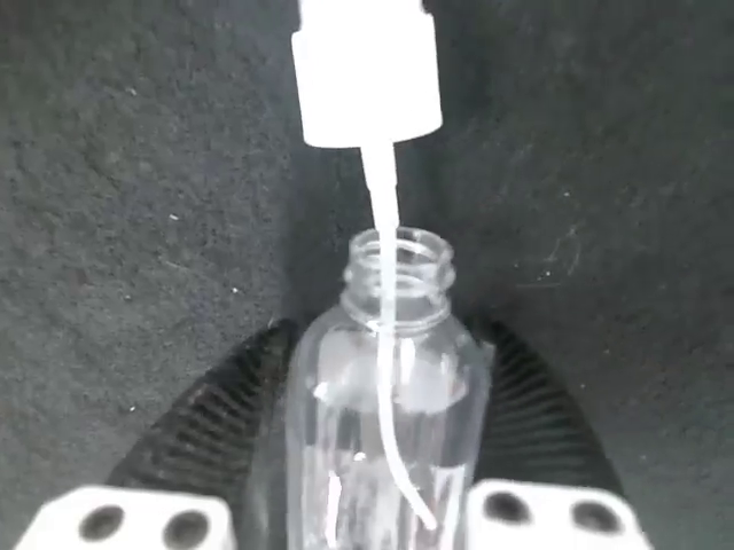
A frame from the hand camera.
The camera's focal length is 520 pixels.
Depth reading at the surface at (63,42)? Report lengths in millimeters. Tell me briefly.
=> 99 millimetres.
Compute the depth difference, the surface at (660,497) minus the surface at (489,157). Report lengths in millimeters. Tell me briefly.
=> 48 millimetres behind.
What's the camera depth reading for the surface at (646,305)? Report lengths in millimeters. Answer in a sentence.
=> It's roughly 120 millimetres from the lens.
